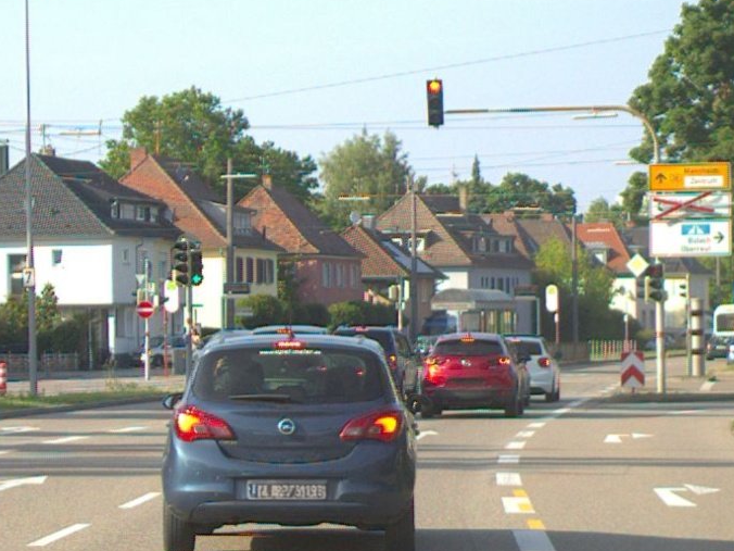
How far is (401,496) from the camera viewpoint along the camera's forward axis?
936 inches

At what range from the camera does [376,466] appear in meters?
23.9

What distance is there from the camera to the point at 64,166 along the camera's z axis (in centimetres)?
7561

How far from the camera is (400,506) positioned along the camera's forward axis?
78.0ft
